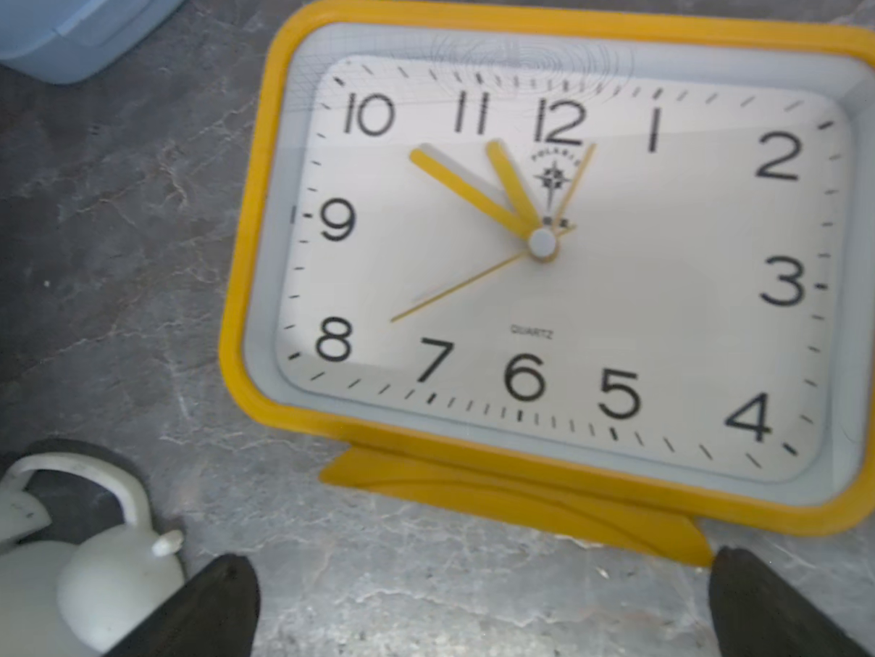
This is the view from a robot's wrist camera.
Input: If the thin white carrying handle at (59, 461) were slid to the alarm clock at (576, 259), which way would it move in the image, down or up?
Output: Up
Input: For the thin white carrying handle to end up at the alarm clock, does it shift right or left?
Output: Right
